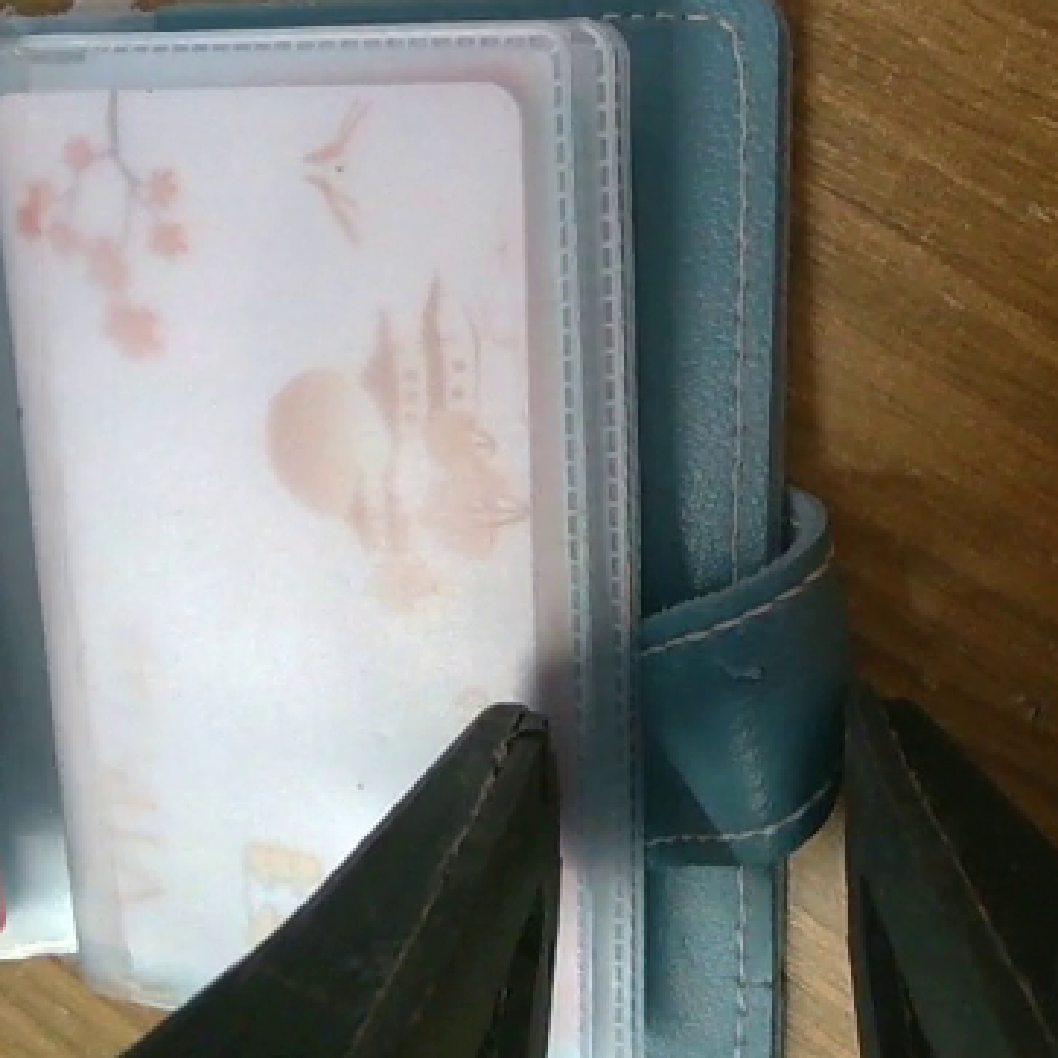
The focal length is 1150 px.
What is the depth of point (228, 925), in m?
0.111
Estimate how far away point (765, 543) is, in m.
0.093
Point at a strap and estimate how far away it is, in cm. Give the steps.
Pixel: (747, 660)
Edge pixels: (642, 679), (846, 679)
Size in the image = 846 - 642 = 204 px
True size: about 1.6 cm
Depth = focal length * true size / size in the image = 1150 * 1.6 / 204 = 9.0 cm
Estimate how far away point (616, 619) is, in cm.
9.1
